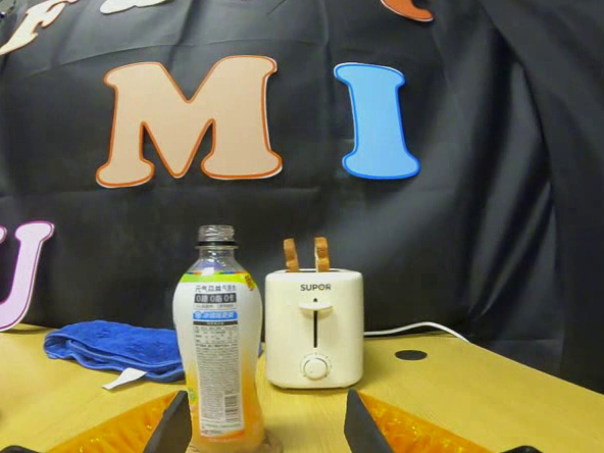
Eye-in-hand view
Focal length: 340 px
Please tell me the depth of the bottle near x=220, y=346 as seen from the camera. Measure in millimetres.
205 mm
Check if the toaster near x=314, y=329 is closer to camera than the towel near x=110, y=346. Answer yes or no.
yes
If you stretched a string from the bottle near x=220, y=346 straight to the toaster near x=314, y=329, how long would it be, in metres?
0.21 m
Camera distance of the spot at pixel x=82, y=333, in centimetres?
48 cm
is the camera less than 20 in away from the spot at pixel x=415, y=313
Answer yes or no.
no
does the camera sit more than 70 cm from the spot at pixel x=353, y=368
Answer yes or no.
no
